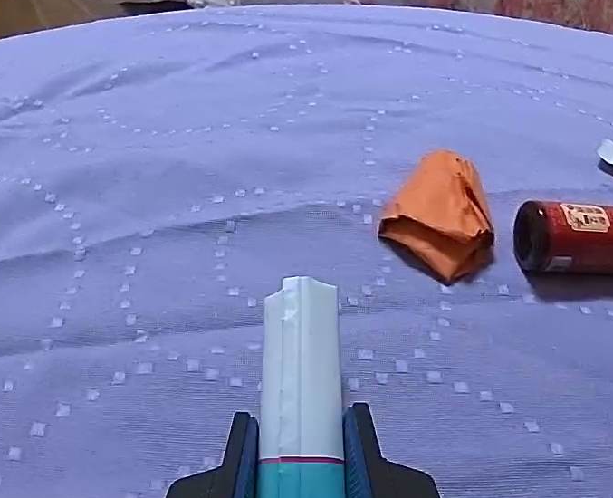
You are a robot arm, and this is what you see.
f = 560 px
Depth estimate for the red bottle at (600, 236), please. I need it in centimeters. 16.4 centimeters
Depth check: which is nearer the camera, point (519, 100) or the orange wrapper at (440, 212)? The orange wrapper at (440, 212)
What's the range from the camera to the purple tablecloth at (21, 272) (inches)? 6.8 inches
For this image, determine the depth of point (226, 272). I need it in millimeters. 174 millimeters
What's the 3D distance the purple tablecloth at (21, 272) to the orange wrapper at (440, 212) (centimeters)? 14.3 centimeters
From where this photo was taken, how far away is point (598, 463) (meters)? 0.127 meters
